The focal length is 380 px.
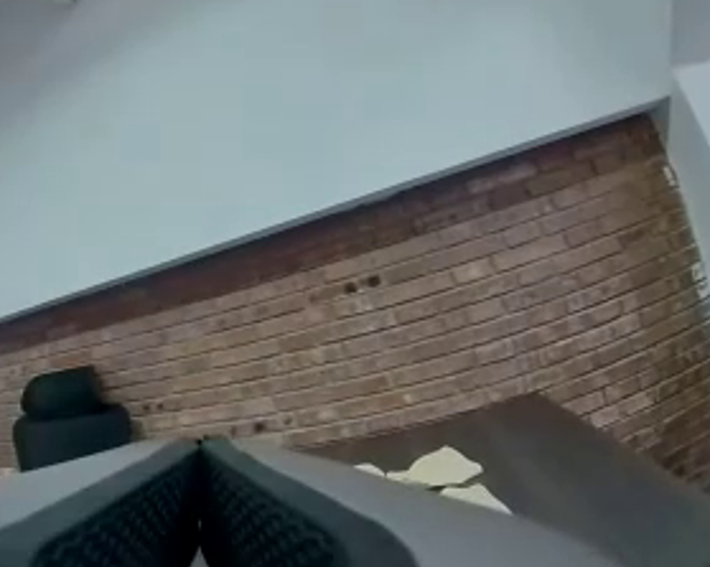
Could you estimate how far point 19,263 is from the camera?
40.84 inches

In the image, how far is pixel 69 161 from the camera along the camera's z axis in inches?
41.37

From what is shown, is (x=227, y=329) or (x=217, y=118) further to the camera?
(x=227, y=329)

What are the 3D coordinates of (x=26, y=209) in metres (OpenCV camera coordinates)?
(-1.186, -0.268, 1.045)

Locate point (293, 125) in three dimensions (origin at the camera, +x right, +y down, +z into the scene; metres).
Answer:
(-0.153, -0.448, 1.043)

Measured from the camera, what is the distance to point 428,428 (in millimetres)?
1088

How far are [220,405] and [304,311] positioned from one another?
40.5cm

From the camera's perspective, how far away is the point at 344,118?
1.04m

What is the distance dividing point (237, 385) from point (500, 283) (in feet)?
2.70

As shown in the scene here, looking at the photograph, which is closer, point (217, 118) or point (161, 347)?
point (217, 118)

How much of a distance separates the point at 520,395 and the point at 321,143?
89.6 centimetres

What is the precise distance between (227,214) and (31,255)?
79.0cm

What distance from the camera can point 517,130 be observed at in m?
1.03

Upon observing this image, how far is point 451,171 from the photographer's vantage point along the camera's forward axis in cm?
105.9

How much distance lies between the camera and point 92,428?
40.60 inches

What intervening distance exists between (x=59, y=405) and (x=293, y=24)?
59.18 inches

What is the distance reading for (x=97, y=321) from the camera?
1.16 meters

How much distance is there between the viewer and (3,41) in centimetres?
107.6

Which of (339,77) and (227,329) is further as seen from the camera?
(227,329)

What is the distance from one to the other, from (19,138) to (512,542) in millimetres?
1768

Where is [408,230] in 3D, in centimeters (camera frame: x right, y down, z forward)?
(15.7, -15.2, 115.5)
